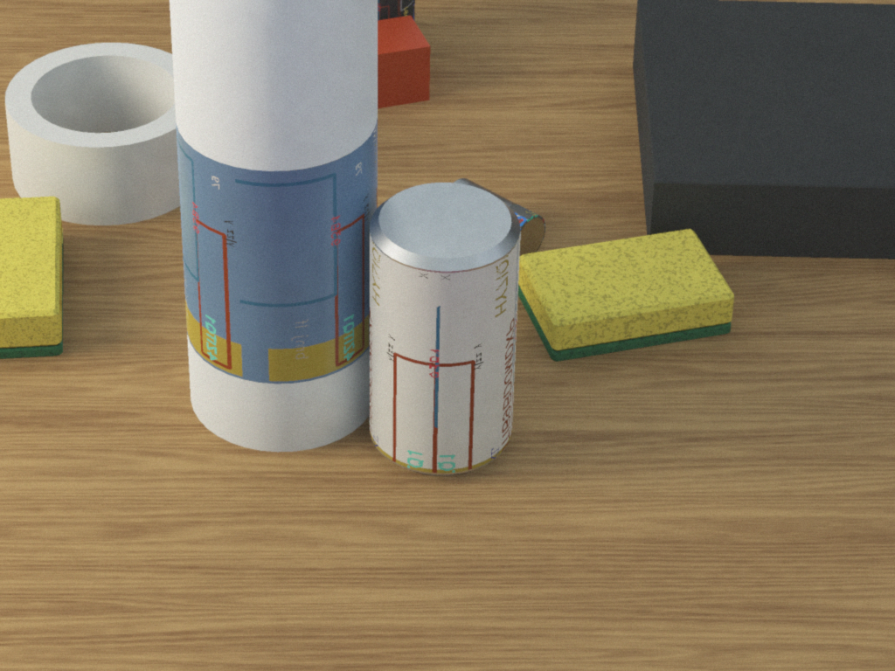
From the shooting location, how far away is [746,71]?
1384 millimetres

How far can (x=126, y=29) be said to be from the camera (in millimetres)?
1494

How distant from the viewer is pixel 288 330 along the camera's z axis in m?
1.153

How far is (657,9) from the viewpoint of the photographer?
4.706 feet

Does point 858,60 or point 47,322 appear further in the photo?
point 858,60

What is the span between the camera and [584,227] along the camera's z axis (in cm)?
134.3

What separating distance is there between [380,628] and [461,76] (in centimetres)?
44.9

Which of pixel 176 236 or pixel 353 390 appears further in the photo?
pixel 176 236

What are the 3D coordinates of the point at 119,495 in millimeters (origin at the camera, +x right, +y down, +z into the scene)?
(-148, 72, 1168)

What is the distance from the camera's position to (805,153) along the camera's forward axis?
52.01 inches

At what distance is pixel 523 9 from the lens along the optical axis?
1521mm

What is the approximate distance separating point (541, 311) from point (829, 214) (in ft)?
0.536

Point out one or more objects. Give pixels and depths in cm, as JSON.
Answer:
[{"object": "can", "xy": [442, 327], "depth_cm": 112.7}]

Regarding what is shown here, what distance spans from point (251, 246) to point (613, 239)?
270 millimetres

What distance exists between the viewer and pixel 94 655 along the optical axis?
108.7 centimetres

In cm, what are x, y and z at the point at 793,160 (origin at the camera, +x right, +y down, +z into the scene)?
(17.5, -8.9, 131.6)

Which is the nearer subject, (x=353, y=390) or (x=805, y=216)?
(x=353, y=390)

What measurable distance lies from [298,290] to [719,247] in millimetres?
274
